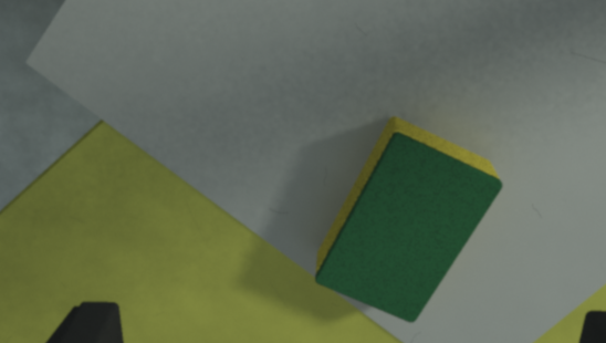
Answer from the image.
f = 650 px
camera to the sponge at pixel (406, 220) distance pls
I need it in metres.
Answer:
0.365 m.
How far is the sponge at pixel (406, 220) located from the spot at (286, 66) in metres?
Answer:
0.110 m.
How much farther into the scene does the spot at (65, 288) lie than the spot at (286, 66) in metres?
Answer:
0.068 m.
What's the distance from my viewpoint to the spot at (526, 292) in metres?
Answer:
0.418 m.
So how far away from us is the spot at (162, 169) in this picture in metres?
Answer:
0.403 m.
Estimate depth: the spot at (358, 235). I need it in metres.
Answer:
0.370 m.
